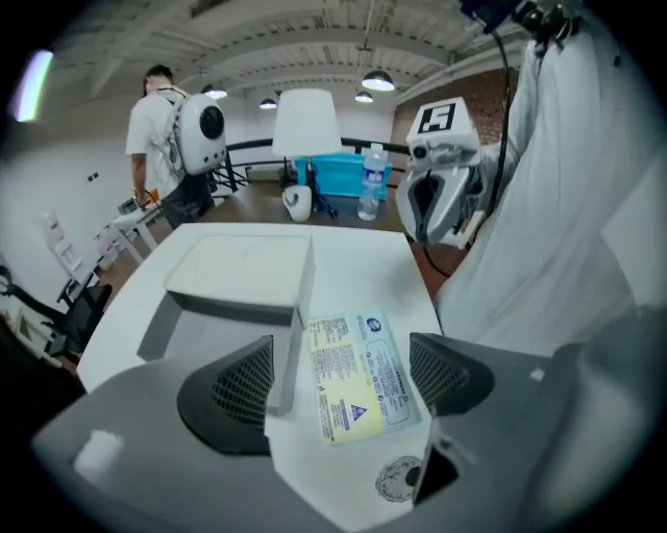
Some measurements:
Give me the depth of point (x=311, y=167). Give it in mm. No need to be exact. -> 477
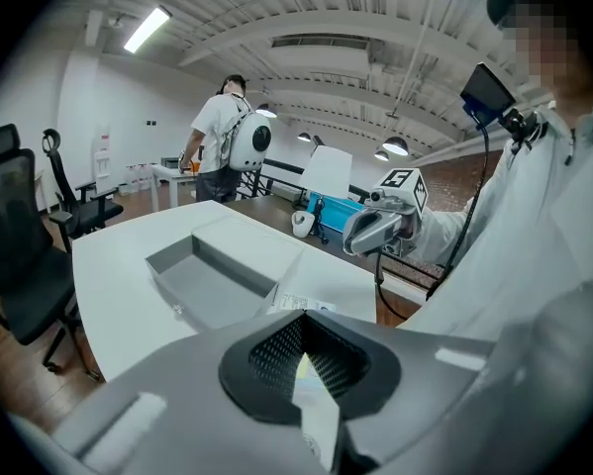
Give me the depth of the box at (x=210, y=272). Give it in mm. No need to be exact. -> 297
